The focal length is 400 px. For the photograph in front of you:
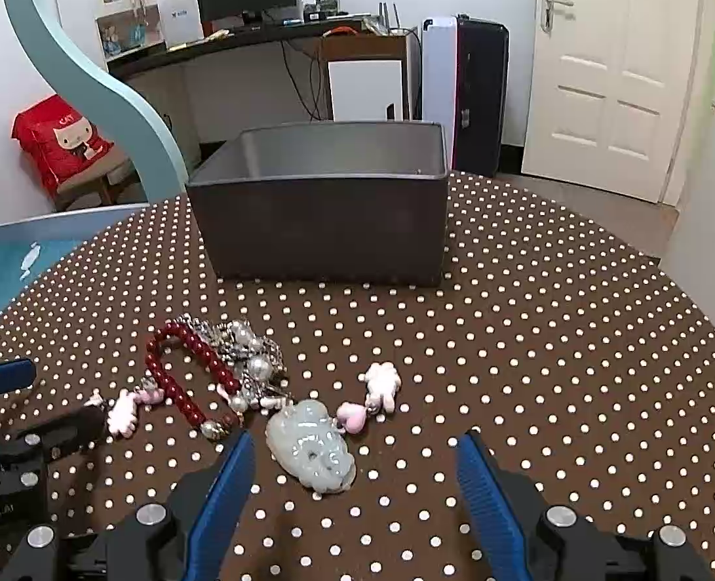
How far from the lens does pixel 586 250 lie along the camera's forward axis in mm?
258

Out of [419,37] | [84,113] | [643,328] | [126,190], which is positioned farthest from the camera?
[126,190]

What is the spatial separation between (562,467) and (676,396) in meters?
0.087

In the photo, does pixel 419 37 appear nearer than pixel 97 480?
No

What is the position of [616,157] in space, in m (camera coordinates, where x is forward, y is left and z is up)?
(1.727, -1.341, 0.733)

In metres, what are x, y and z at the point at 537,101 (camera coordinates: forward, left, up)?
(1.686, -0.867, 0.940)

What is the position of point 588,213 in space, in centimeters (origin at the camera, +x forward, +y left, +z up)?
(167.4, -108.7, 39.1)

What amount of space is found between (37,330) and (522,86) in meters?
2.120

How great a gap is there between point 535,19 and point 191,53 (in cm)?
157.9

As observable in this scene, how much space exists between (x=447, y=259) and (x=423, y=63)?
1437mm

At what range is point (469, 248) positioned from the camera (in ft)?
0.864

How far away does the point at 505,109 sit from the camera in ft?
6.030

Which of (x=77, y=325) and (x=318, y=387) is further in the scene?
(x=77, y=325)

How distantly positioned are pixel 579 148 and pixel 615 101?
0.335m

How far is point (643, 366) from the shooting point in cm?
18.0

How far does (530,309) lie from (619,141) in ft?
6.786

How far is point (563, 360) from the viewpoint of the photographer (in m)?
0.188

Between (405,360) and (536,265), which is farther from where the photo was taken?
(536,265)

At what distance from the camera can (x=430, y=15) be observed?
1609 millimetres

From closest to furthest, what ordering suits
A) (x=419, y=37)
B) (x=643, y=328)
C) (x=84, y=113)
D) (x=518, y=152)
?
(x=643, y=328)
(x=84, y=113)
(x=419, y=37)
(x=518, y=152)

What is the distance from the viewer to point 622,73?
1437 mm

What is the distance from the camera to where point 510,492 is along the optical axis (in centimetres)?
7.9

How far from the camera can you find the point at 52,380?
0.197 metres
